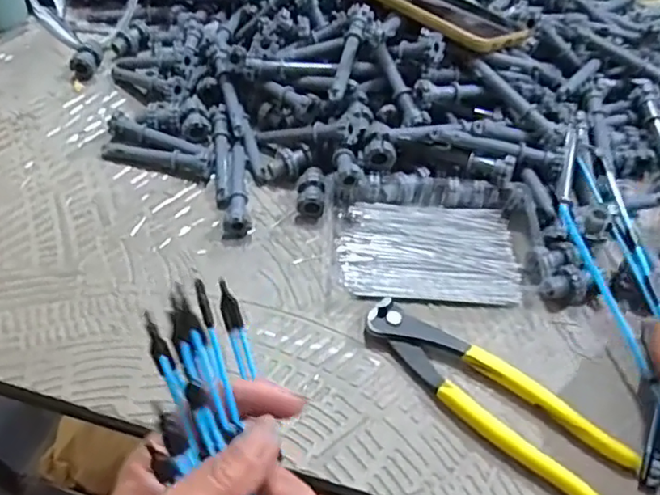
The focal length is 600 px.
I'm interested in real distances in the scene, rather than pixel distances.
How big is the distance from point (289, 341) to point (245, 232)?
94mm

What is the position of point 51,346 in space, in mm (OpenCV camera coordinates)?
(-182, 65, 374)

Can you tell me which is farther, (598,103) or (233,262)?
(598,103)

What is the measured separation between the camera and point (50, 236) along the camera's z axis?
42.5 centimetres

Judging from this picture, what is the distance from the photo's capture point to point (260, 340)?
388mm

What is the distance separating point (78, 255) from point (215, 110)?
0.549 feet

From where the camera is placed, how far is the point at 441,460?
350mm

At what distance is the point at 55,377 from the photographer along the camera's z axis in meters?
0.36

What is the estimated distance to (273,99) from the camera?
488mm

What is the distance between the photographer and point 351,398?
369 millimetres

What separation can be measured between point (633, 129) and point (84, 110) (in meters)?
0.46

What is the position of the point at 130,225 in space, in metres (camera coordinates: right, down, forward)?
(-0.151, -0.017, 0.437)

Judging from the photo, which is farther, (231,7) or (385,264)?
(231,7)

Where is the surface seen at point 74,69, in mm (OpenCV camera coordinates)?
(-234, -162, 528)

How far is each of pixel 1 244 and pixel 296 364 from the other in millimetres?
234

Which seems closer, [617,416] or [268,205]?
[617,416]

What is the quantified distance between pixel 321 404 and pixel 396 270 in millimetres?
113

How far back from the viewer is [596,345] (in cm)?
40.5

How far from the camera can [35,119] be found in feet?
1.65

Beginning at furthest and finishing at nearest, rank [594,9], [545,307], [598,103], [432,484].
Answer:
1. [594,9]
2. [598,103]
3. [545,307]
4. [432,484]

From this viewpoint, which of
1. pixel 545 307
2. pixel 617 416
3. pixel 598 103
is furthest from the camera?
pixel 598 103

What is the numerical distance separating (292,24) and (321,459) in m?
0.35

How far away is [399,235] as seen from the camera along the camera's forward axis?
1.451ft
